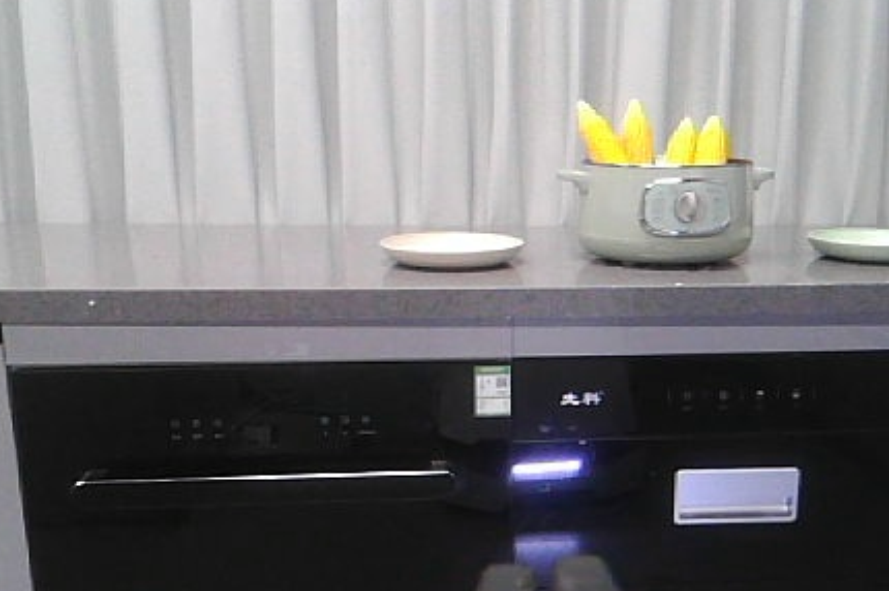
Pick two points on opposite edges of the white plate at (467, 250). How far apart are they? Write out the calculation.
True size ≈ 16.9 cm
Endpoints: (387, 250), (517, 250)
Size in the image = 517 - 387 = 130 px
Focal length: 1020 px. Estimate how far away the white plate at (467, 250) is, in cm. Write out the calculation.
Depth = focal length × true size / size in the image = 1020 × 16.9 / 130 = 132.6 cm
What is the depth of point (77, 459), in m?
1.205
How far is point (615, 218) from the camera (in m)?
1.327
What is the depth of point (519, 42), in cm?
173.8
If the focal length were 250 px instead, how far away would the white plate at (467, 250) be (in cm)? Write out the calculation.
Depth = focal length × true size / size in the image = 250 × 16.9 / 130 = 32.5 cm
